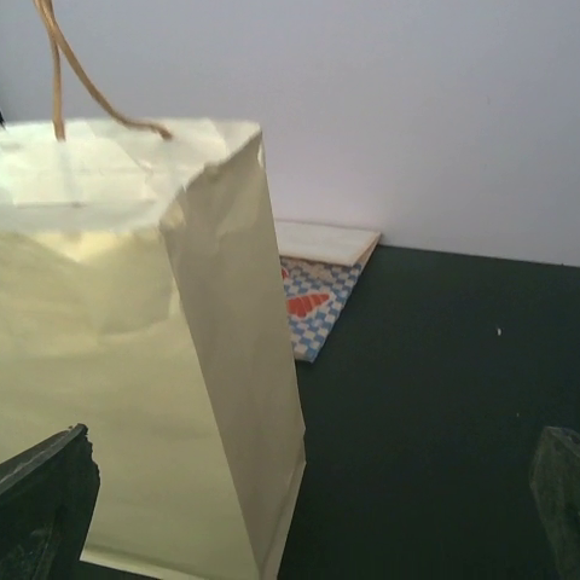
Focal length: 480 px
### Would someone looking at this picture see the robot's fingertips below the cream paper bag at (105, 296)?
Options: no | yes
yes

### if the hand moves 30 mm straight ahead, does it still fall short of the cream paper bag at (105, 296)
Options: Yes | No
Yes

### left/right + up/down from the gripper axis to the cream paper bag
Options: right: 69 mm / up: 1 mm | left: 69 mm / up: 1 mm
left: 69 mm / up: 1 mm

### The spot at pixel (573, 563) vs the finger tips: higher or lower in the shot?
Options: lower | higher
lower

